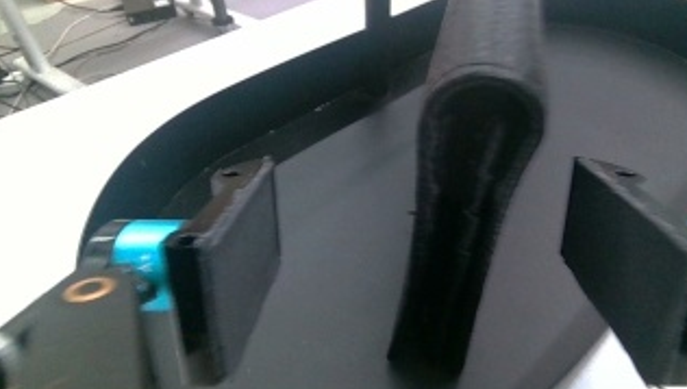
**Distance of point x=107, y=64 relative to point x=207, y=222?
1) 178.3 cm
2) 113.2 cm**
1) 178.3 cm

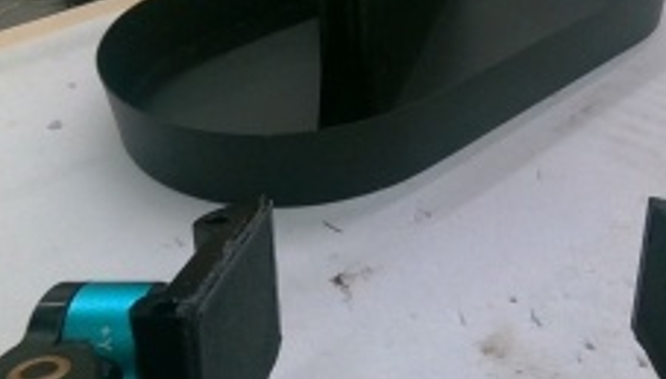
**Distance of point x=22, y=69 relative to point x=456, y=48?
1) 20.9 cm
2) 85.7 cm
3) 173.7 cm
4) 42.3 cm**
1) 20.9 cm

